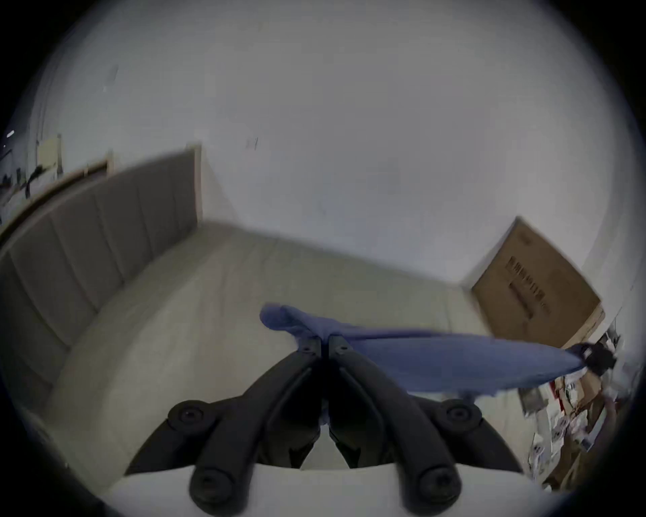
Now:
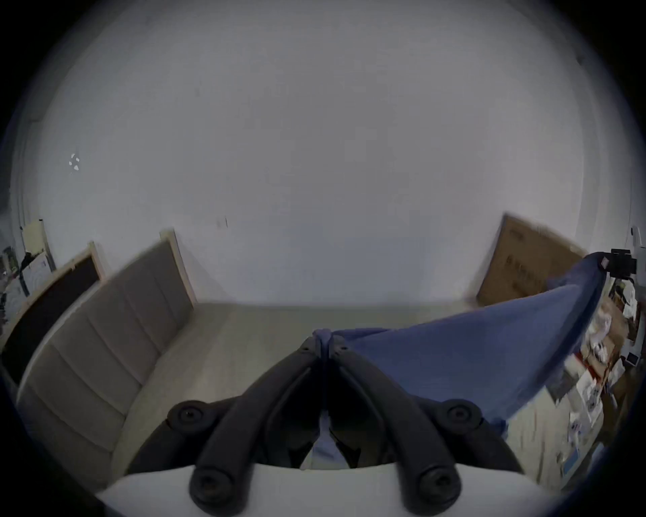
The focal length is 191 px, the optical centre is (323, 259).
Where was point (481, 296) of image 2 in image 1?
[476, 288]
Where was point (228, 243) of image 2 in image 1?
[252, 163]
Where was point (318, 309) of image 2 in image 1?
[321, 249]
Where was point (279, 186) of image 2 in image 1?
[317, 120]
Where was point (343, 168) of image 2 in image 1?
[381, 120]
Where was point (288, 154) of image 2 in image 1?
[334, 95]
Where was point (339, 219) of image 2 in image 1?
[365, 164]
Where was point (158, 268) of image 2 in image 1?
[176, 172]
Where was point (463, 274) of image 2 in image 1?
[465, 260]
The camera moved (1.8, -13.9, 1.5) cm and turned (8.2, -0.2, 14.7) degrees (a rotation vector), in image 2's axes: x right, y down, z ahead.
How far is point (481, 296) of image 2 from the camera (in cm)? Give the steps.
In image 1: (476, 288)
Lens distortion: too large to triangulate
Depth by eye: about 81.0 cm
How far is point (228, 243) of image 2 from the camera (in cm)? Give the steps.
In image 1: (252, 163)
Lens distortion: too large to triangulate
Depth by eye: about 70.1 cm
